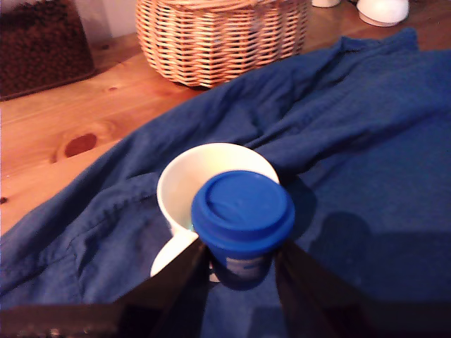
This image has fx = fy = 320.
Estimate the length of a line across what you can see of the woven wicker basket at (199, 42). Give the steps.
Physical size ≈ 19.9 cm
Opposite edges: (141, 43), (302, 43)
Size in pixels = 302 - 141 = 161 px
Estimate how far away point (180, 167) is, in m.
0.233
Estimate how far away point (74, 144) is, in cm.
35.2
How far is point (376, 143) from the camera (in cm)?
33.0
